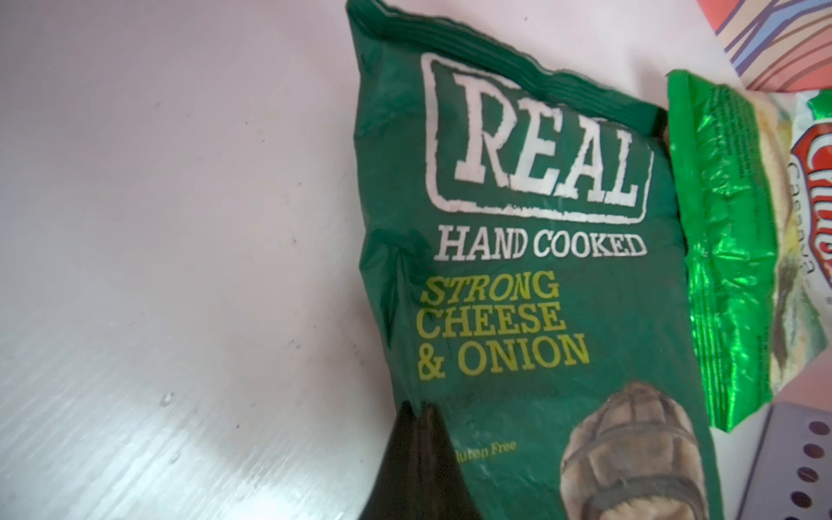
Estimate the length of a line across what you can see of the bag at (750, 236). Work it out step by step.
Physical size: about 16.4 cm
Edges: (750, 92), (750, 413)
Apparent size = 413 - 92 = 321 px
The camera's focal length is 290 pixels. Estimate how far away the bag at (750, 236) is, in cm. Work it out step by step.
Distance = focal length * physical size / apparent size = 290 * 16.4 / 321 = 14.8 cm
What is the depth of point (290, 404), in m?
0.103
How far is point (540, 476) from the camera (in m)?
0.100
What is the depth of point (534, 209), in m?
0.118
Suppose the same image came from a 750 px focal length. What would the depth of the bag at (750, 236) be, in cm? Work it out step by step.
Distance = focal length * physical size / apparent size = 750 * 16.4 / 321 = 38.3 cm
